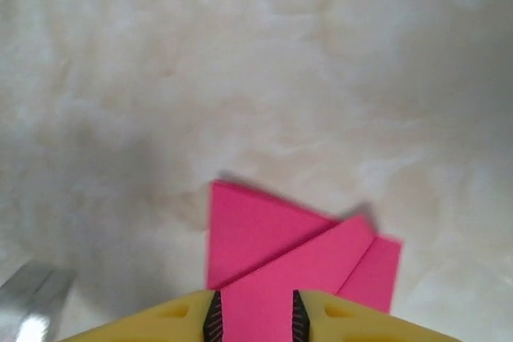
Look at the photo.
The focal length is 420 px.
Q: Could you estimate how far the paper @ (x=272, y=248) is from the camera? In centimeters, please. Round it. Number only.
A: 18
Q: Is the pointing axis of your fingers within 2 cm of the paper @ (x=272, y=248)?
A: no
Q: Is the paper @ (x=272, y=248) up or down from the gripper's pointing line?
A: down
